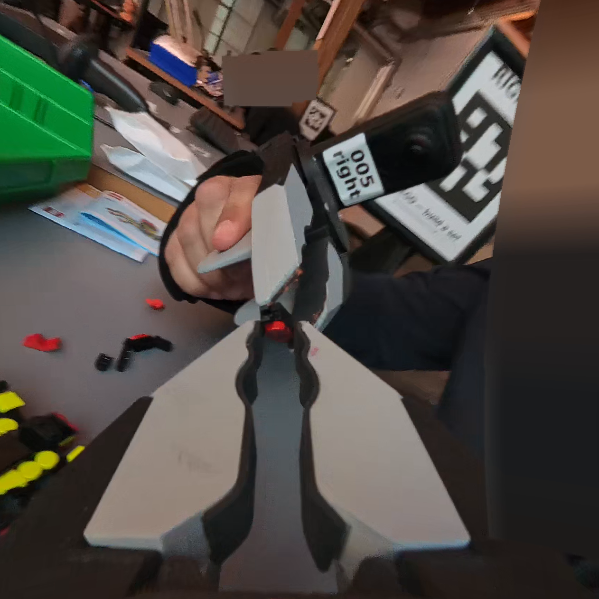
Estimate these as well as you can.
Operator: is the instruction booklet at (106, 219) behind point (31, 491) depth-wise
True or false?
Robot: true
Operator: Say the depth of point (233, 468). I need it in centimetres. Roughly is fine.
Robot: ~7 cm
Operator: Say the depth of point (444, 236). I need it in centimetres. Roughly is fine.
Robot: ~77 cm
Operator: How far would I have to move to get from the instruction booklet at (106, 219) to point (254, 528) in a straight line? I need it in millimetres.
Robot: ~341 mm
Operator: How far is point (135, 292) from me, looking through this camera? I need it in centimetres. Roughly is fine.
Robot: ~34 cm
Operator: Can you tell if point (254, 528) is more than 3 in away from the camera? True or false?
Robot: true
